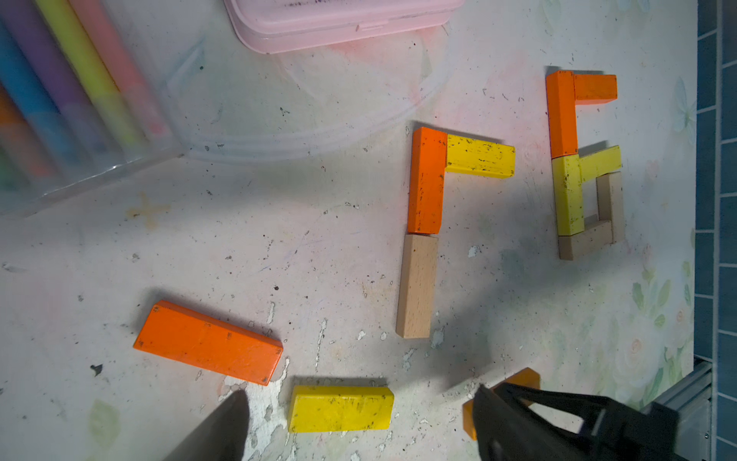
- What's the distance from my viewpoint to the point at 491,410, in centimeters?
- 7.9 cm
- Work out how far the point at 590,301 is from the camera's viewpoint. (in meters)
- 0.362 m
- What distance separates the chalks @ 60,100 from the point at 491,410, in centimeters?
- 25.0 cm
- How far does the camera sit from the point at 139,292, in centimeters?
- 17.1 cm
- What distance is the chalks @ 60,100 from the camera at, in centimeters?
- 14.4 cm
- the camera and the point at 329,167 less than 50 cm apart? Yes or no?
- yes
